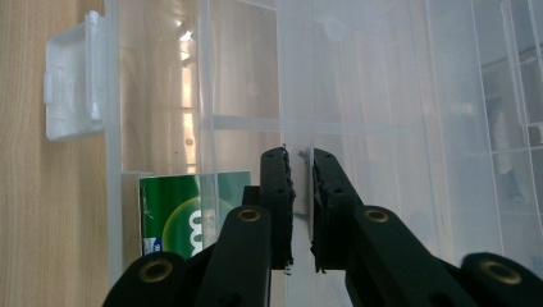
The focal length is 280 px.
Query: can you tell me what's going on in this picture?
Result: a black two-fingered gripper is over a clear plastic box with compartments, with a green packet in view near the bottom left.
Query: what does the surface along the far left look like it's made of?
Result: wood or wood-look laminate
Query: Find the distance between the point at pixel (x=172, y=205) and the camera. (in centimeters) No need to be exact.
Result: 17 cm
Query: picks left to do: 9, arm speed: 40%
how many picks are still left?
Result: there are 9 picks left.
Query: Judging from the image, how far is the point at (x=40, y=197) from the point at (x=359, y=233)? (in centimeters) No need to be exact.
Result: 24 cm
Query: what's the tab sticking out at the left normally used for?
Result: it's normally used to clip a lid shut.
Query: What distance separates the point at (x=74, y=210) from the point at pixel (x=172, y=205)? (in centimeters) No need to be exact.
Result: 10 cm
